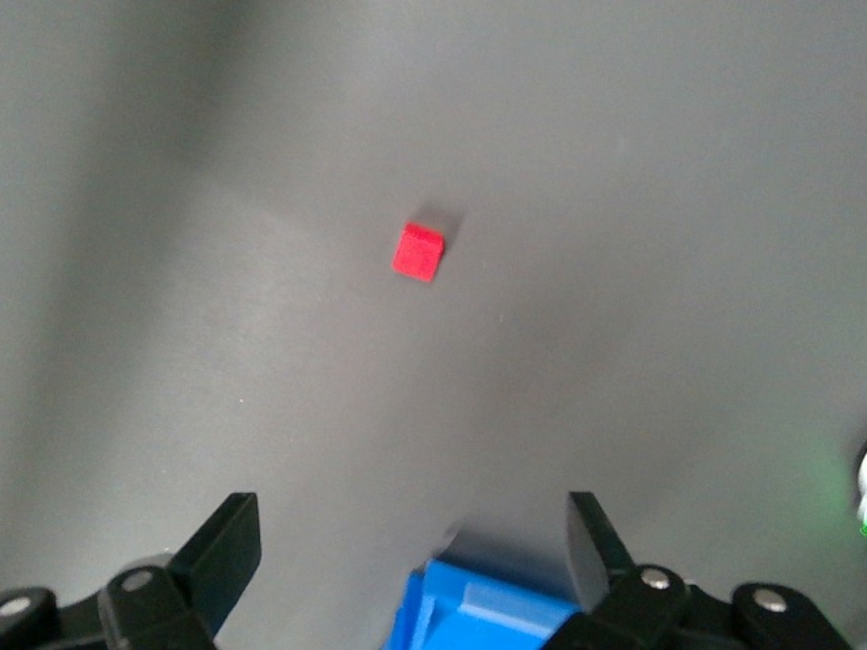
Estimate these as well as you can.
Along the camera's viewing axis, the red cube located at <423, 244> is four hundred sixty-two millimetres out.
The width across the red cube located at <423, 244> works out to thirty-seven millimetres.
